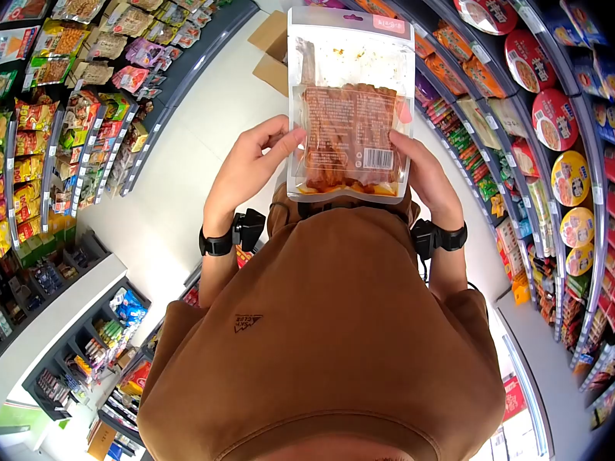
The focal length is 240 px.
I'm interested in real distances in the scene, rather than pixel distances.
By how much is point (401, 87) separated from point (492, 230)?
67.83 inches

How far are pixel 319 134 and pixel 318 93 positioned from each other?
0.158 ft

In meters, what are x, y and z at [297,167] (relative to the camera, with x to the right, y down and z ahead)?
(-0.011, -0.075, 0.278)

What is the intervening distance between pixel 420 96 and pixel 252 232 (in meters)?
1.181

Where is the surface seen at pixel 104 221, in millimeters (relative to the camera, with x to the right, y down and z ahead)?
(-2015, -93, 1723)

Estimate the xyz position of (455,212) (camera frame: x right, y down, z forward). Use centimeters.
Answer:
(20.2, -2.4, 28.0)

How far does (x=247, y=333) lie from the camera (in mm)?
227

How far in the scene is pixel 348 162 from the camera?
26.8 centimetres

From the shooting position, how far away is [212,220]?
276mm

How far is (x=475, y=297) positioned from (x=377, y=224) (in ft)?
0.672

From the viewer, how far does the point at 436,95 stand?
96.7 cm

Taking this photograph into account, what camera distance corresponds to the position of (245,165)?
248 mm

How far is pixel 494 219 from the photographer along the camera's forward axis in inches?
51.86

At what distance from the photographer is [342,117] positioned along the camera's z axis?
0.248 metres

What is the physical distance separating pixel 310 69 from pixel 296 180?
0.458ft

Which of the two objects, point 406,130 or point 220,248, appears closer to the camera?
point 406,130

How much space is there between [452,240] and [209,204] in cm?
33.9

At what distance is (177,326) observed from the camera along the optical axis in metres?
0.293

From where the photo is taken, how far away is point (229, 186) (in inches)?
10.03
